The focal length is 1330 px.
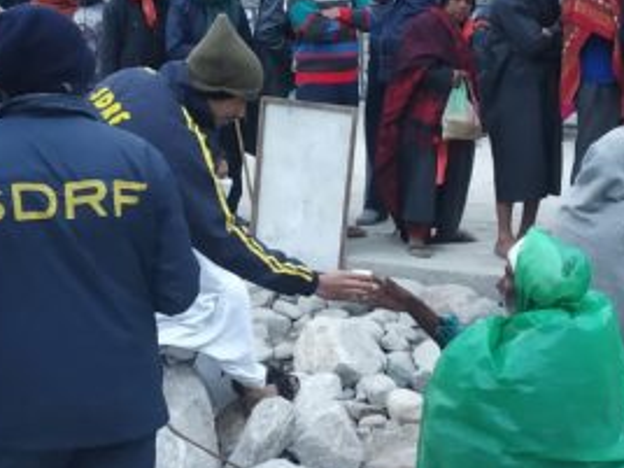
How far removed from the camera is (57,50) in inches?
113

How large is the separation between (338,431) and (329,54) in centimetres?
285

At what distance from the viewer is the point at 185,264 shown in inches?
117

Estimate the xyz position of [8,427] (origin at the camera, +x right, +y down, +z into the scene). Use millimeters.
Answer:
(-639, 406, 2799)

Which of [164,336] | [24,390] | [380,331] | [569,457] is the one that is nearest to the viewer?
[24,390]

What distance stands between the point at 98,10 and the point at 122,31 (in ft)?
3.16

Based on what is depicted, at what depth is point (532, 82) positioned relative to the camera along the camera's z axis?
6693 mm

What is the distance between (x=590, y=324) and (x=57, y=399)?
1.54 meters

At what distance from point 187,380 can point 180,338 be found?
6.2 inches

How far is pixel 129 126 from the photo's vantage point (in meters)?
3.90

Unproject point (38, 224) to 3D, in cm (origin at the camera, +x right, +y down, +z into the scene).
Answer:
(-56, -2, 275)

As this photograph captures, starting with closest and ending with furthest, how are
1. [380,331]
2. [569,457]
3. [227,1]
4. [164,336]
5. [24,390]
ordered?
[24,390] → [569,457] → [164,336] → [380,331] → [227,1]

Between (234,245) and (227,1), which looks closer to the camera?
(234,245)

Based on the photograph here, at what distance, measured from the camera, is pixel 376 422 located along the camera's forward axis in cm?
503

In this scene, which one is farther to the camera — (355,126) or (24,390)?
(355,126)

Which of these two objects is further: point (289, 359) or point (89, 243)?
point (289, 359)

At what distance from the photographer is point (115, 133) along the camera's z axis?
9.57 ft

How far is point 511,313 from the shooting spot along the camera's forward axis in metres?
3.81

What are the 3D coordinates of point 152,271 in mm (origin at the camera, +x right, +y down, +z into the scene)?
(-355, 83, 2964)

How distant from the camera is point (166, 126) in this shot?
3.89 meters

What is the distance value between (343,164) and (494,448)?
2886 mm

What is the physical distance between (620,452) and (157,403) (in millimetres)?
1444

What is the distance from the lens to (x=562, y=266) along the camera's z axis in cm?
368
